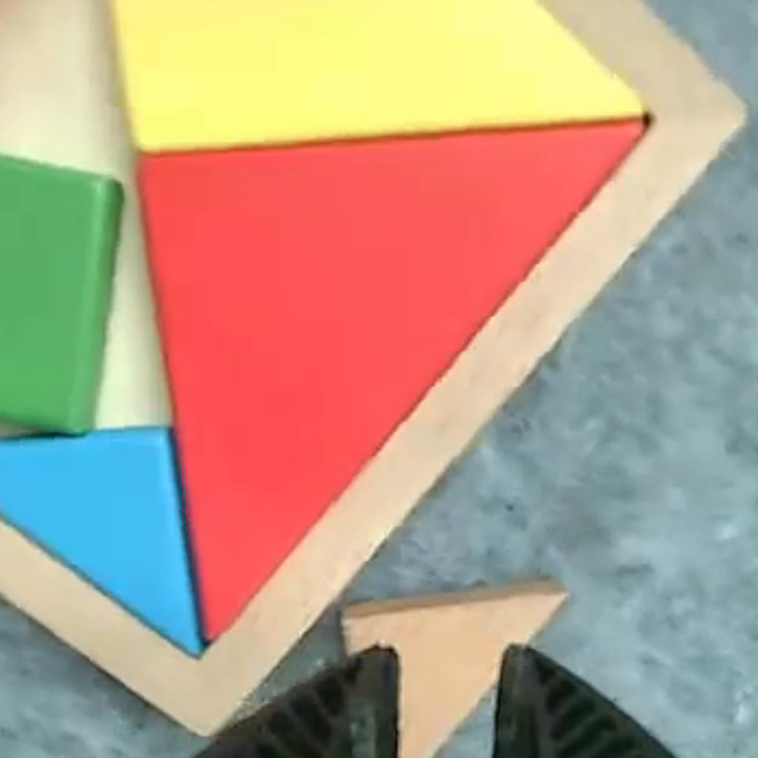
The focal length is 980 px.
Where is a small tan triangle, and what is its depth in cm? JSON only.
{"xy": [451, 625], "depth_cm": 14.9}
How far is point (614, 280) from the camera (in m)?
0.15
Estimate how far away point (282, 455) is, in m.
0.14
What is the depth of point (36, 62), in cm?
13.4
